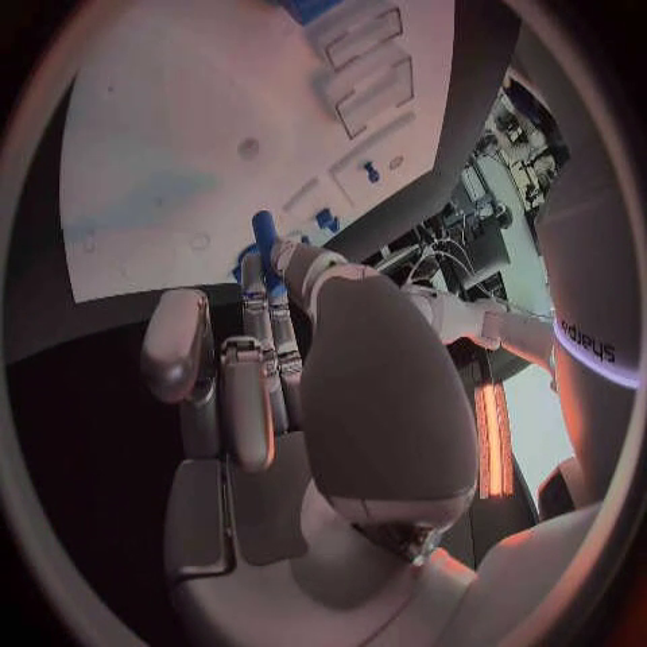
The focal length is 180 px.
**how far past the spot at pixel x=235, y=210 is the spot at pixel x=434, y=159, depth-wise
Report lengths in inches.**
by 2.5 inches

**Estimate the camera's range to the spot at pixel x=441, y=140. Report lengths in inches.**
Approximately 7.4 inches.

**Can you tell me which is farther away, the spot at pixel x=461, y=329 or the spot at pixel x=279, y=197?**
I think the spot at pixel x=461, y=329.

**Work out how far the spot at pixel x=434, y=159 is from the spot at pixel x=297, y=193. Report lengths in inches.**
I'd say 10.0 inches.

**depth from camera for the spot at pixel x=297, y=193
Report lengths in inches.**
That's 7.6 inches.

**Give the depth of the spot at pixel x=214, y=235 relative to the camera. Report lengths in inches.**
7.1 inches, roughly.

